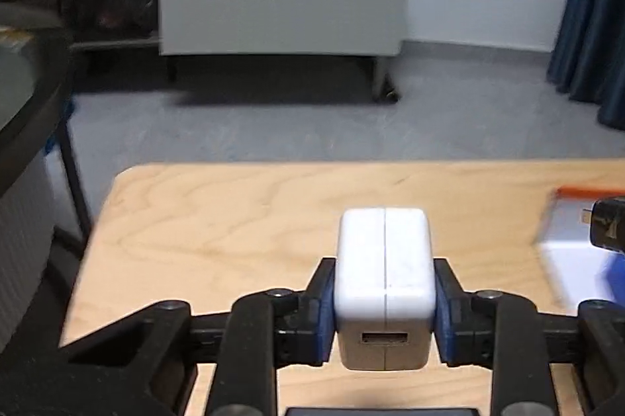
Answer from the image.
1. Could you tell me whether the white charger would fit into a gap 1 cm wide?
Nope
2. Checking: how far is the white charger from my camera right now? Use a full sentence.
Looking through the camera, the white charger is about 11.5 cm away.
